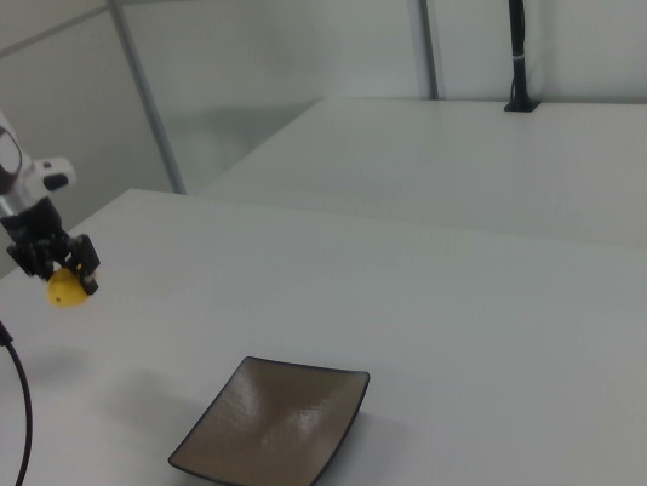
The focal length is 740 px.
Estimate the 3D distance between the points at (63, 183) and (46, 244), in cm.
10.4
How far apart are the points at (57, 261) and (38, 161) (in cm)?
15.0
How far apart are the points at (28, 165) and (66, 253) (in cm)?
14.6
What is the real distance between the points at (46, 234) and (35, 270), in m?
0.11
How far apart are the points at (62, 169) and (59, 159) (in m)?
0.04
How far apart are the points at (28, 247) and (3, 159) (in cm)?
22.2
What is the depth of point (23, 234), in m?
1.06
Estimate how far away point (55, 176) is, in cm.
105.1
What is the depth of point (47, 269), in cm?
116.2
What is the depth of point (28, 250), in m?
1.12
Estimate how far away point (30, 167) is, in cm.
104.2
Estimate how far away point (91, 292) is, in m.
1.15
